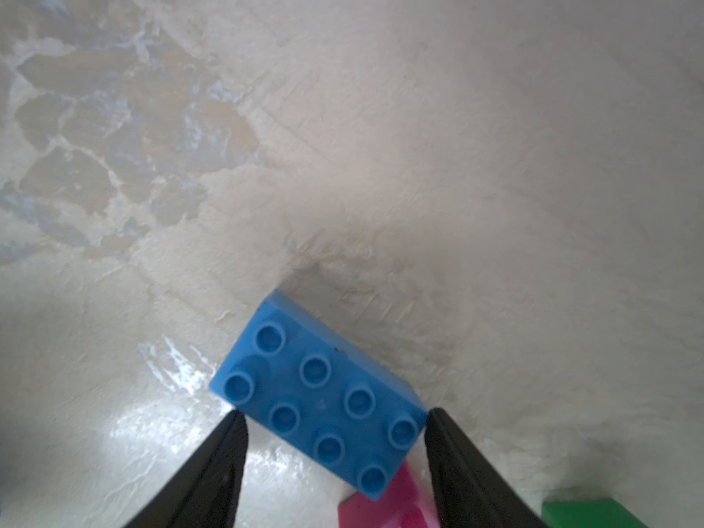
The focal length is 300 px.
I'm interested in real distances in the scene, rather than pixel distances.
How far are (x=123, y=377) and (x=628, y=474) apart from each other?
0.661ft

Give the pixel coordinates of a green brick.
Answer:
(581, 514)

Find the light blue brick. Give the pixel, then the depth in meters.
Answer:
(320, 401), 0.090 meters

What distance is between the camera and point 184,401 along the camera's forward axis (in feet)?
0.350

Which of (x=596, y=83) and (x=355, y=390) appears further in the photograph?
(x=596, y=83)

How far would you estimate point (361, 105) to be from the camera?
111 mm

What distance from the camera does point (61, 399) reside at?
102 millimetres

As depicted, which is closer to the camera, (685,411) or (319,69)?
(319,69)

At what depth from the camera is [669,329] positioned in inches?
5.05

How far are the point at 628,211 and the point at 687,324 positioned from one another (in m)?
0.051

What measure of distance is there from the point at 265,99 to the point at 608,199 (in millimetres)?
138

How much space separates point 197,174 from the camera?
0.105 m

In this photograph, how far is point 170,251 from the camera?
0.342 feet

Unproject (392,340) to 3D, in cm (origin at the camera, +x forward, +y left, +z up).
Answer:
(11.5, -1.5, -2.7)

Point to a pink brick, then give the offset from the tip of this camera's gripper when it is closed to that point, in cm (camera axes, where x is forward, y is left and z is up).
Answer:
(390, 511), offset (0.4, -1.7, -2.6)

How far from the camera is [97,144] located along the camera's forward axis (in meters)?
0.100

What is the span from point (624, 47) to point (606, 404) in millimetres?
132

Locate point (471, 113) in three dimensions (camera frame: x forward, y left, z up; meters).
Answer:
(0.116, -0.045, 0.054)

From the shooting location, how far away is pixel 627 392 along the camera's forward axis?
12.7 centimetres

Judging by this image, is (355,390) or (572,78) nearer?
(355,390)
